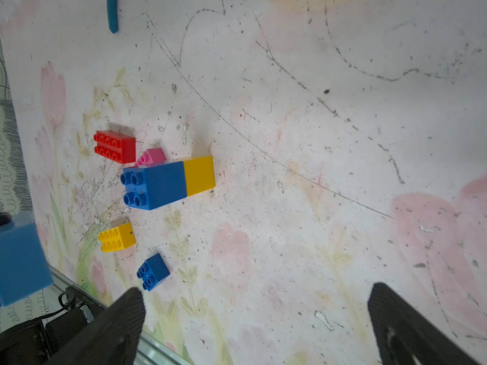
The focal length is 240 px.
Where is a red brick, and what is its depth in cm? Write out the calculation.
Pixel: (114, 147)
Edges: (111, 159), (119, 133)
Size in pixels = √((119 − 111)² + (159 − 133)²) = 27 px
Actual size ≈ 3.4 cm
Distance = focal length × actual size / size in pixels = 240 × 3.4 / 27 = 30.2 cm
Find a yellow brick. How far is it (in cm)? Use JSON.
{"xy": [116, 238], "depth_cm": 34.3}
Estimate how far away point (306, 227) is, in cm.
19.9
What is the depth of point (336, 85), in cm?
17.1
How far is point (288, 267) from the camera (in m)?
0.21
